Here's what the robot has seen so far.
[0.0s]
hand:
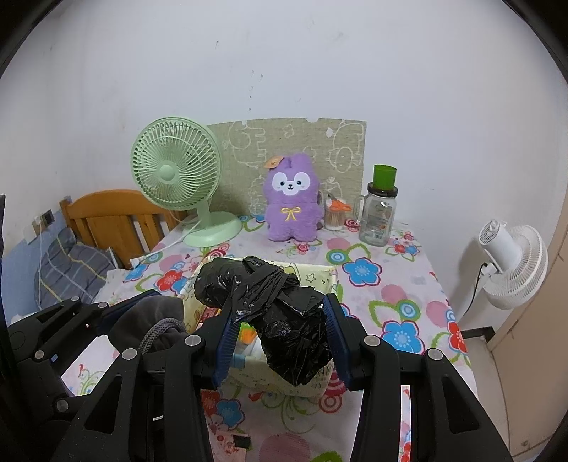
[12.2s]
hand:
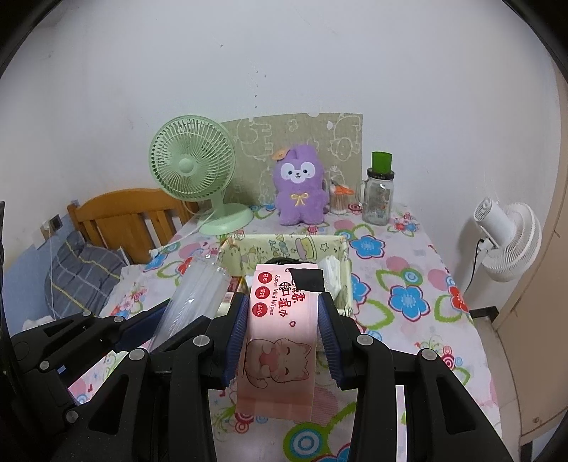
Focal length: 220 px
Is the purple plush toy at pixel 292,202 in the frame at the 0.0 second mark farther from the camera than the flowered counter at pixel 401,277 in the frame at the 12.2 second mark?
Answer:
yep
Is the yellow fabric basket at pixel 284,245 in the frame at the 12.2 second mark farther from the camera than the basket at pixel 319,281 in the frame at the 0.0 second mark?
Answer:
yep
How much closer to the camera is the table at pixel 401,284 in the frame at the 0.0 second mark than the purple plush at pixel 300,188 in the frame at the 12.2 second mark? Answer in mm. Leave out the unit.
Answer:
161
